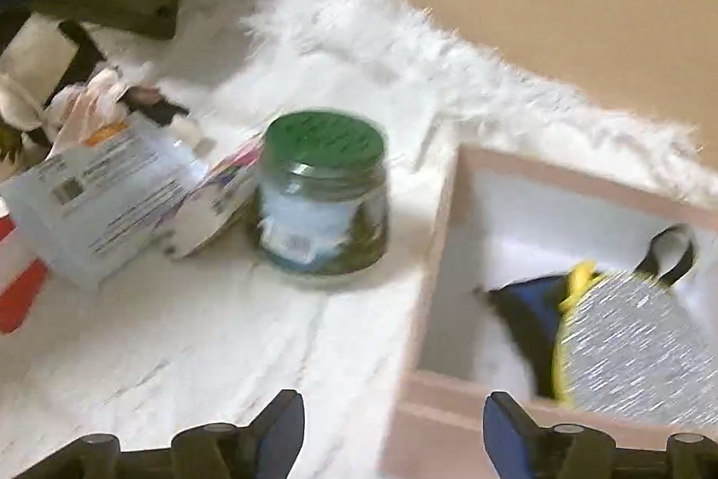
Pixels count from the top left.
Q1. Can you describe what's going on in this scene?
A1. A gripper's two dark fingers are above a white, marble-patterned surface with a fringed edge. A jar with a green lid stands beside some packets on the left, and an open pinkish box on the right holds a silvery item with yellow edging and a dark loop.

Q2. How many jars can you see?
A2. There is one jar.

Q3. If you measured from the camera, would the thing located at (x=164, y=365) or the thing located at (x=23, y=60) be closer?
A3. The thing located at (x=164, y=365)

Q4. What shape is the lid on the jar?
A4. Round

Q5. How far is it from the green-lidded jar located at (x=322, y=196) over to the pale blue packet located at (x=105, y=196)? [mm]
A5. 131 millimetres

